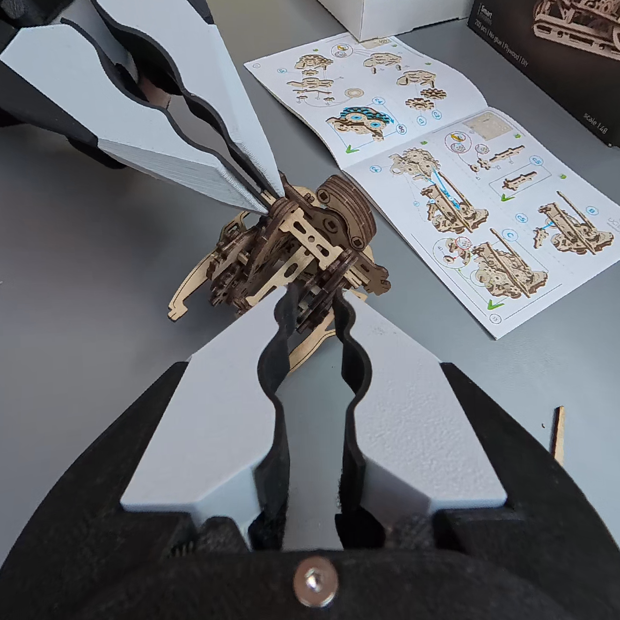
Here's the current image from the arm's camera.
### closest to cam between the spot at pixel column 488, row 43 and the spot at pixel column 365, row 542?
The spot at pixel column 365, row 542

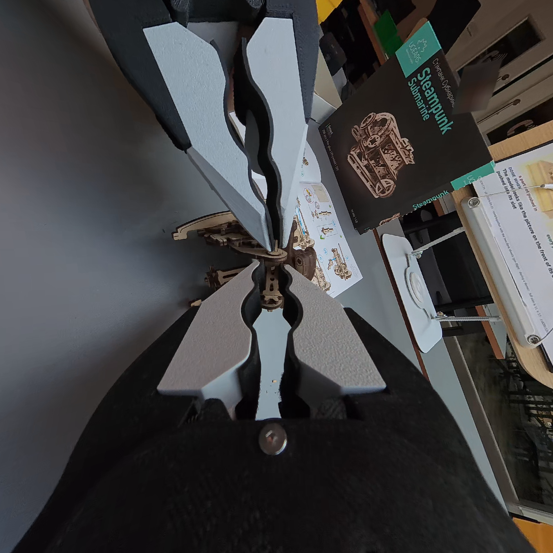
### closest to cam between the spot at pixel column 402, row 320 and the spot at pixel column 52, row 534?
The spot at pixel column 52, row 534

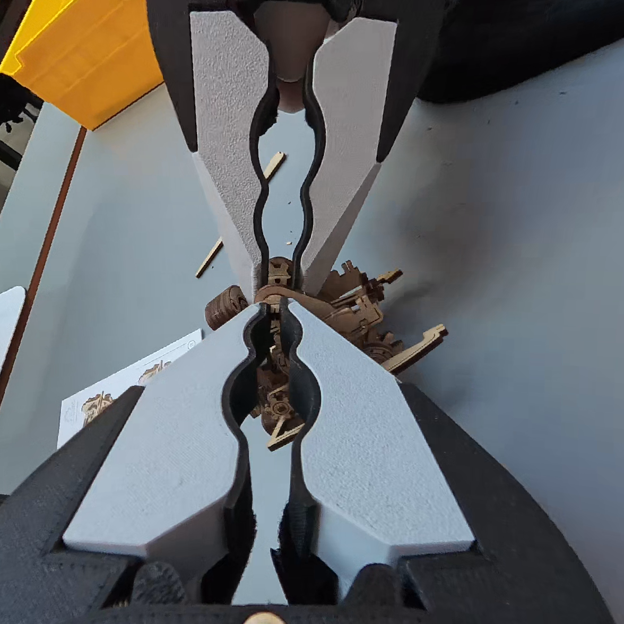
### closest to cam between the spot at pixel column 527, row 329 and the spot at pixel column 440, row 491?
The spot at pixel column 440, row 491

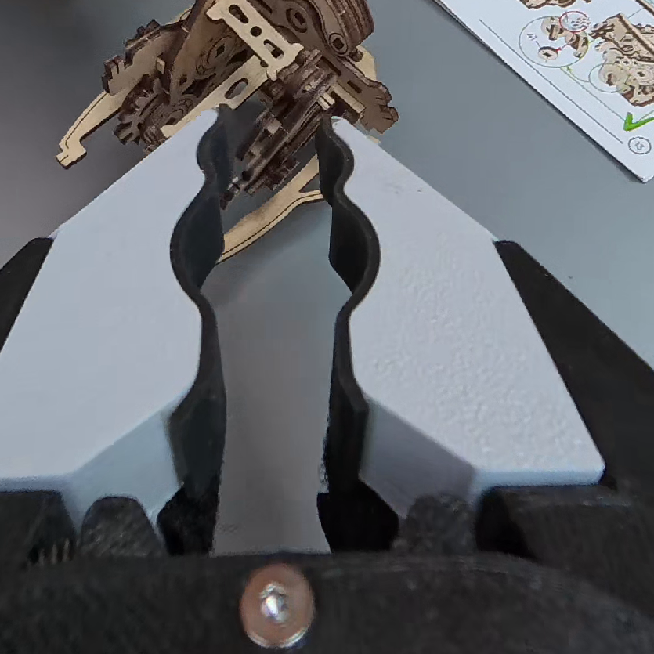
### closest to cam between the spot at pixel column 586, row 628 and the spot at pixel column 85, row 144?
The spot at pixel column 586, row 628

